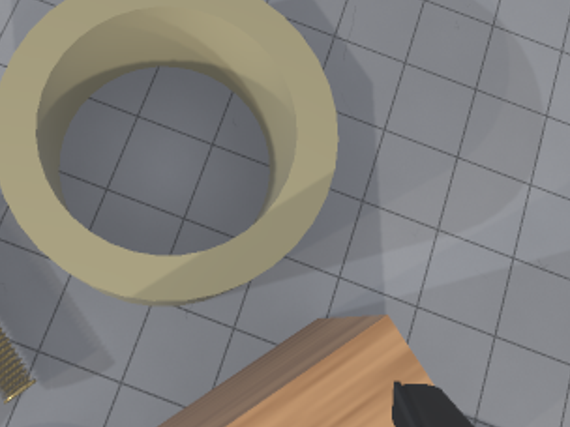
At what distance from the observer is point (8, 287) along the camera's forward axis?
8.52 inches

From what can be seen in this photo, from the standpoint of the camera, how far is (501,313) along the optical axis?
24.9cm

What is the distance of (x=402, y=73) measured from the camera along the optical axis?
0.258 m

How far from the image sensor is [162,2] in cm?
19.3

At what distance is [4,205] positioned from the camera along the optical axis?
0.220 meters

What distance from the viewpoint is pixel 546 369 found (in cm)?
24.8

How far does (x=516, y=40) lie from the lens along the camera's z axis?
270mm

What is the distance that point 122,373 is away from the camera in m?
0.220
